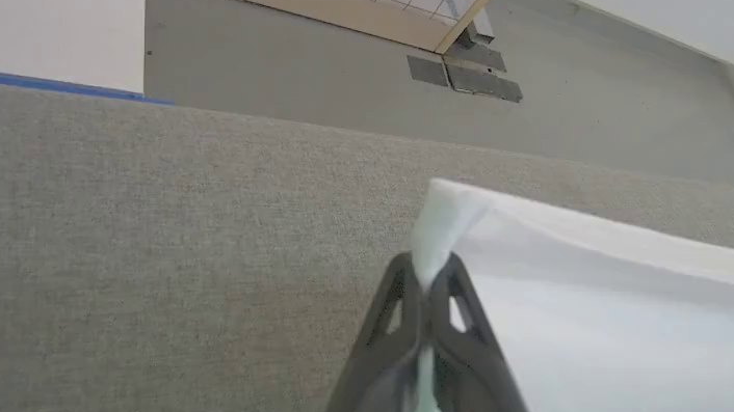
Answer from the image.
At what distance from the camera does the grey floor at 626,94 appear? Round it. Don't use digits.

One hundred seventeen centimetres.

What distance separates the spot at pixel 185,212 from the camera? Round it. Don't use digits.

Twenty-one centimetres.

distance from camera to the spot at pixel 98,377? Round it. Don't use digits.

Seventeen centimetres.

